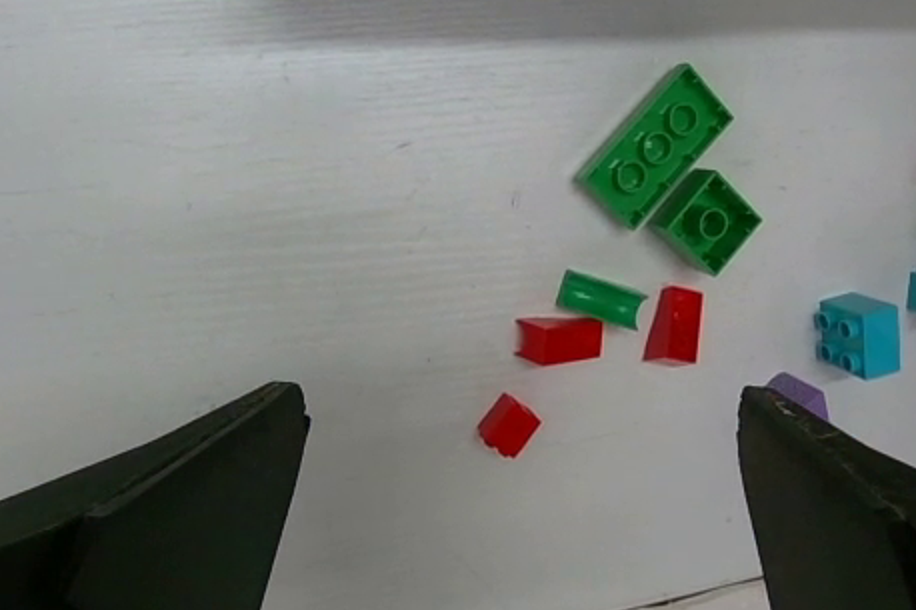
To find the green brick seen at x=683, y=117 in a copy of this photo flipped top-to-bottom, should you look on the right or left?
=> right
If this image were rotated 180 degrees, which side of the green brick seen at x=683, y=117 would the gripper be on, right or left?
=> right
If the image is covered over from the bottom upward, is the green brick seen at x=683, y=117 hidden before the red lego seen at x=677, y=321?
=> no
